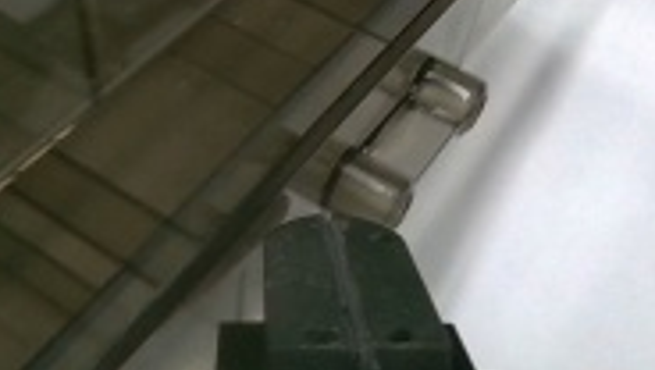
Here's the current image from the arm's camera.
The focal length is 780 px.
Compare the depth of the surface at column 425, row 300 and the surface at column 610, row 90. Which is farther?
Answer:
That would be the surface at column 610, row 90.
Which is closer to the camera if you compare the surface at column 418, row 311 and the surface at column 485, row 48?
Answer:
Pretty sure it's the surface at column 418, row 311.
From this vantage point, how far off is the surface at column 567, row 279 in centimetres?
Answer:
Its depth is about 17.3 cm.
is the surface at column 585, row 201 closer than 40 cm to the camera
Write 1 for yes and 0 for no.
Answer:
1
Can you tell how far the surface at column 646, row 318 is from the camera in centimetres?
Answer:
It's about 17.0 cm away.
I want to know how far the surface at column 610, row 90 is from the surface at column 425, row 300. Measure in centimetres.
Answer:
Around 14.8 cm.
